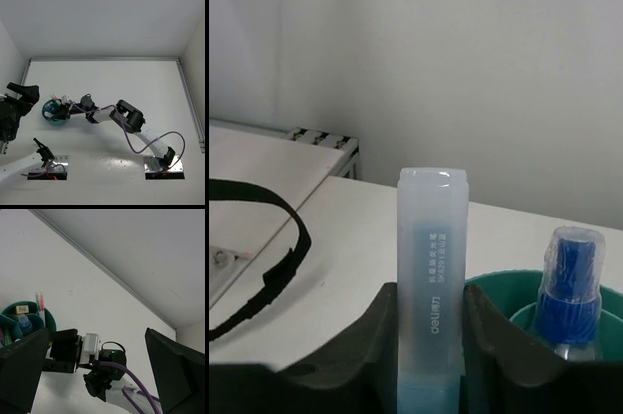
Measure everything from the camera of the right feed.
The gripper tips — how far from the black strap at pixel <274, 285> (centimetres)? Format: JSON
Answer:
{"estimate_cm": 16.6}
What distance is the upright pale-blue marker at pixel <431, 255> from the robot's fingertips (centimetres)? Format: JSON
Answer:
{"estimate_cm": 2.3}
